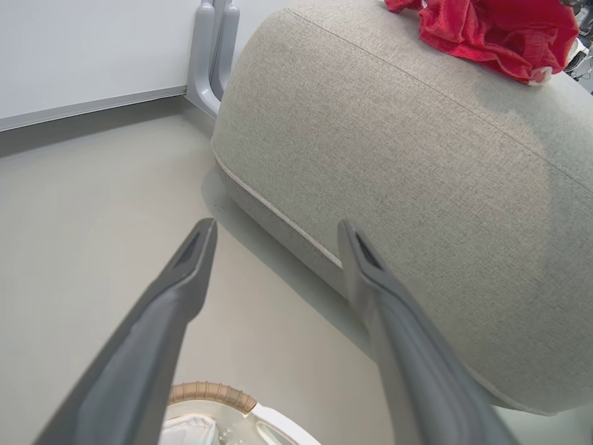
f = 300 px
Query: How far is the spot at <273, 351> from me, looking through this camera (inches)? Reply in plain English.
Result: The spot at <273, 351> lies at roughly 15.6 inches from the camera.
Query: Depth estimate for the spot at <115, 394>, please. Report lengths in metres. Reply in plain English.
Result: The spot at <115, 394> appears at a camera distance of 0.053 metres.
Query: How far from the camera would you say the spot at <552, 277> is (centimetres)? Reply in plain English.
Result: The depth of the spot at <552, 277> is 27.3 centimetres.
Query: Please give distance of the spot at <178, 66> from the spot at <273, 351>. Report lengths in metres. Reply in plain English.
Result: In the real scene, the spot at <178, 66> and the spot at <273, 351> are separated by 0.539 metres, point to point.
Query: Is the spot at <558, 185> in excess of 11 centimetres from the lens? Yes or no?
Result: yes
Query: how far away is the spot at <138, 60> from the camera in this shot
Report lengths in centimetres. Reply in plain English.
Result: Measured from the camera, the spot at <138, 60> is 47.9 centimetres away.
